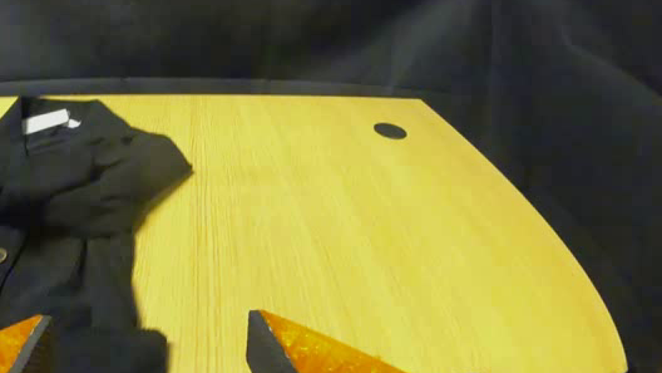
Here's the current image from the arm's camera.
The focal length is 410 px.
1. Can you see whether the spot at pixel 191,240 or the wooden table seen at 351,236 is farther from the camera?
The wooden table seen at 351,236
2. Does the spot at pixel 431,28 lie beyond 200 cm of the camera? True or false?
False
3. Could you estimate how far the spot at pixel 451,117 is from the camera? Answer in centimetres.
110.5 cm
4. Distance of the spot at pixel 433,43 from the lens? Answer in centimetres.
96.0 cm
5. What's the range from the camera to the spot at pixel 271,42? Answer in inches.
33.4 in
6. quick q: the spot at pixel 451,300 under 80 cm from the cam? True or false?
True
